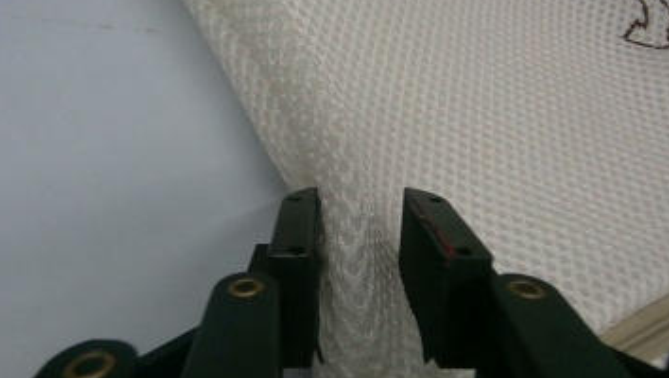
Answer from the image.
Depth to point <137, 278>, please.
102 mm.
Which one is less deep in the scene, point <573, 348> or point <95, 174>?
Point <573, 348>.
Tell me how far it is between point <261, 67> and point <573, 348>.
94 mm.
